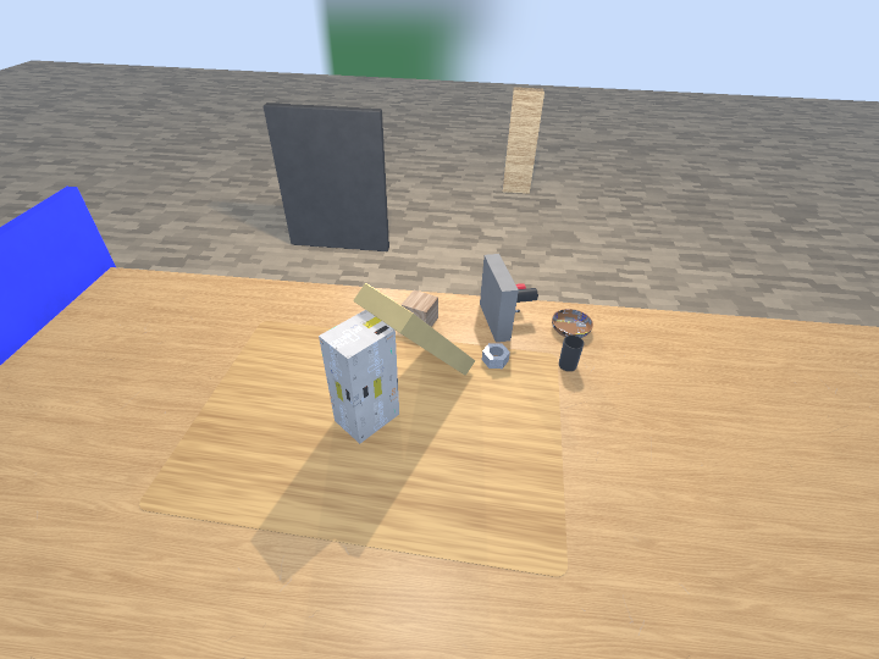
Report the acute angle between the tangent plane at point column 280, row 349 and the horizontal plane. Approximately 0°
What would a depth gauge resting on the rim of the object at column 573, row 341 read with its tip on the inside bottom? Approximately 4.3 centimetres
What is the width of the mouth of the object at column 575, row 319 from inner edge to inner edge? Approximately 6.8 centimetres
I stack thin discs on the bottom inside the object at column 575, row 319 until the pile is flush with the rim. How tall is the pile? Approximately 1.4 centimetres
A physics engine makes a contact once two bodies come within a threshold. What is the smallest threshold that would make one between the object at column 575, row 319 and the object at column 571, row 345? Approximately 4.4 centimetres
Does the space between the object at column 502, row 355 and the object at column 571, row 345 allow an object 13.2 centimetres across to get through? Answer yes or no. No
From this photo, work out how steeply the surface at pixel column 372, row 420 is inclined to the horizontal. Approximately 90°
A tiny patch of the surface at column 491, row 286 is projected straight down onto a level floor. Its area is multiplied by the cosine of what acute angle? Approximately 89°
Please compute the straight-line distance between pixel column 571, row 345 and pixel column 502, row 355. Approximately 11.5 centimetres
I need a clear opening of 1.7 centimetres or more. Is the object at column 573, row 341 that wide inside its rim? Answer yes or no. Yes
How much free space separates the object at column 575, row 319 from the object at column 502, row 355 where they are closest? Approximately 11.0 centimetres
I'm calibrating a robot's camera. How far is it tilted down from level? Approximately 40°
